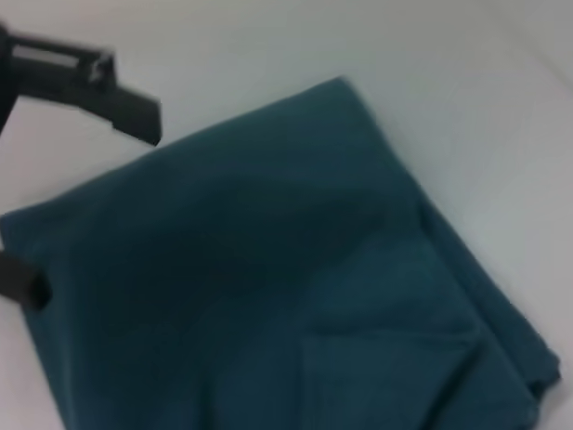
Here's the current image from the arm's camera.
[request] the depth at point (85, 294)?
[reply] around 33.2 centimetres
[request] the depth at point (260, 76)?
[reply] around 41.1 centimetres
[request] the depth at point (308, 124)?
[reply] around 39.6 centimetres
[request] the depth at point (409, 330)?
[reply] around 33.6 centimetres
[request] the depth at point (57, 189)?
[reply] around 36.2 centimetres
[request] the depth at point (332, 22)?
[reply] around 43.7 centimetres
